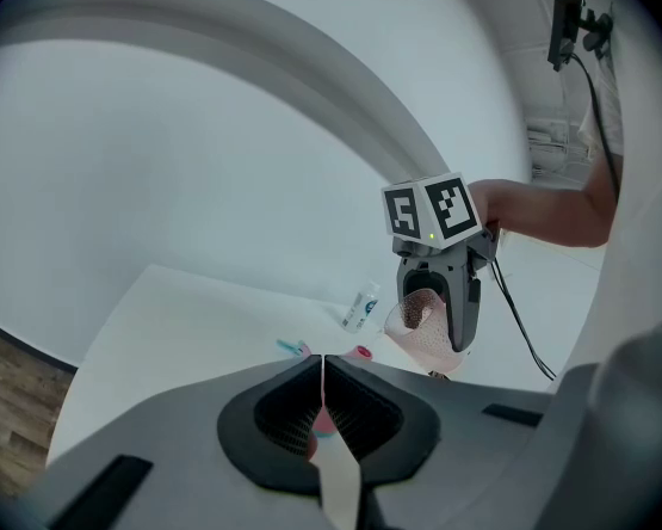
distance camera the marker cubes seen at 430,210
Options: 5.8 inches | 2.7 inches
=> 5.8 inches
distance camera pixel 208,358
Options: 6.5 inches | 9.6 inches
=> 9.6 inches
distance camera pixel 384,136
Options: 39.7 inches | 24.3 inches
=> 24.3 inches
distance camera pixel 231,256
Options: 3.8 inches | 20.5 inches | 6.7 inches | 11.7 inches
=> 20.5 inches
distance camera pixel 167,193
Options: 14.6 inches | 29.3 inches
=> 14.6 inches
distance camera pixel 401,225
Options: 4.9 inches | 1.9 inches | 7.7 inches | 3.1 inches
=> 7.7 inches
